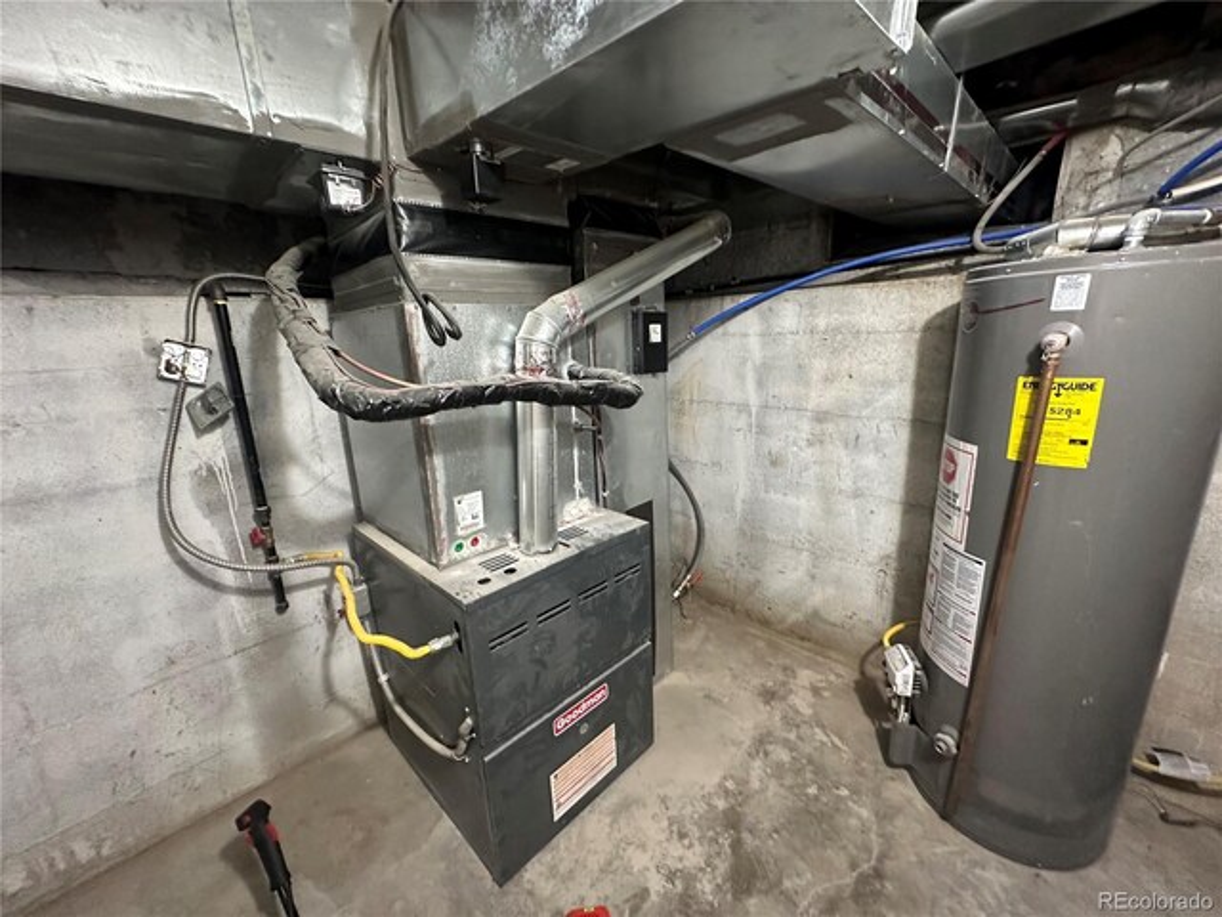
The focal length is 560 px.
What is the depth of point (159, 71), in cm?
85.5
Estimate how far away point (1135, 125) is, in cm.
132.1
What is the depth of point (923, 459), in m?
1.651
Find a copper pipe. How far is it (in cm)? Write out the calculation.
Location: (1003, 566)
Edges: (949, 814), (1056, 333)
Size in the image = sqrt((1056 - 949)^2 + (814 - 333)^2) = 493 px
Real size: about 100.0 cm
Distance from the camera = focal length * real size / size in the image = 560 * 100.0 / 493 = 113.6 cm
